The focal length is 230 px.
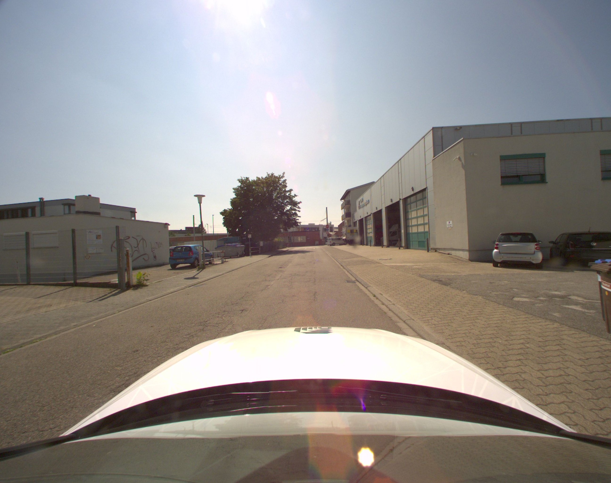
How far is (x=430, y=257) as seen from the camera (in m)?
14.1

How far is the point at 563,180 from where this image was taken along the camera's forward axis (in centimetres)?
1255

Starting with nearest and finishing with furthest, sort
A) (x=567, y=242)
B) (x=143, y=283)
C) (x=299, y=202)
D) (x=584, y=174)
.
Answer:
(x=143, y=283) < (x=567, y=242) < (x=584, y=174) < (x=299, y=202)

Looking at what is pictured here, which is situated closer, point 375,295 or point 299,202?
point 375,295

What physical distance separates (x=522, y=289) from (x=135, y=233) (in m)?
20.2

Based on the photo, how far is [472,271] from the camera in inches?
354

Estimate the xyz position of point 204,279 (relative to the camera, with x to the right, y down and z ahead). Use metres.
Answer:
(-4.74, 1.76, 10.32)

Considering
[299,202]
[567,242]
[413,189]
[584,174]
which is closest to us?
[567,242]

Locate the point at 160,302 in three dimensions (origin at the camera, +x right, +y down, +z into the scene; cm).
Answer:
(-422, 173, 646)

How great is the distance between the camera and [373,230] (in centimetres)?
3293

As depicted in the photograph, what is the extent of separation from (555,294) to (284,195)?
37692 millimetres

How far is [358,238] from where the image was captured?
44845 mm

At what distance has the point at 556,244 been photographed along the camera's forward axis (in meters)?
12.0

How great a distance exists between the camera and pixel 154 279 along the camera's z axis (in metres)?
10.3

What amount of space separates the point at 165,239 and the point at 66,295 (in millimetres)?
11700

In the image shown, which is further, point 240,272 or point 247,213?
point 247,213

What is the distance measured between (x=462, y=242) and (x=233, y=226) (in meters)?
31.1

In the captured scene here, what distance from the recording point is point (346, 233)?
4497 centimetres

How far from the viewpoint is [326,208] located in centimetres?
5896

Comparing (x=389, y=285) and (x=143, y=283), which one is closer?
(x=389, y=285)

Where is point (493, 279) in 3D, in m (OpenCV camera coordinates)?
(5.63, 1.19, 6.99)

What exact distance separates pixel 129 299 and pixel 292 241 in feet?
233

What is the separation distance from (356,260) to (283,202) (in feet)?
79.1
